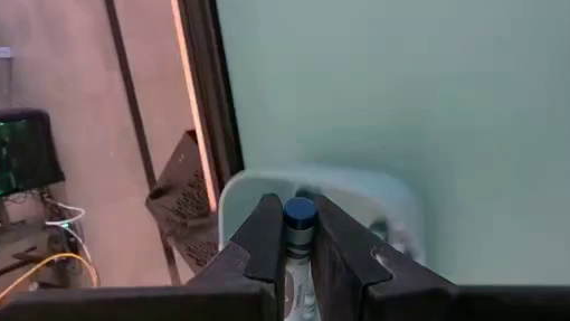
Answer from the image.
Input: Give me the direct distance from pixel (7,69) to the blue crayon at (298,213). Use centimeters.
Output: 268.9cm
Input: Figure out whether pixel (190,190) or pixel (72,5) is nearer the camera.
Output: pixel (190,190)
Input: The blue crayon at (298,213) vs pixel (45,218), which is nearer the lens?
Output: the blue crayon at (298,213)
Input: quick q: pixel (95,105) under 300cm from the cam?
Output: yes
Input: From the viewpoint of this shot, is pixel (7,69) under 500cm away?
Output: yes
Input: What's the z-distance of pixel (362,12) from the camera? Use centimeters.
Output: 18.8cm
Input: Estimate how far from the lens pixel (206,119) is. Use centimeters.
Output: 24.5cm
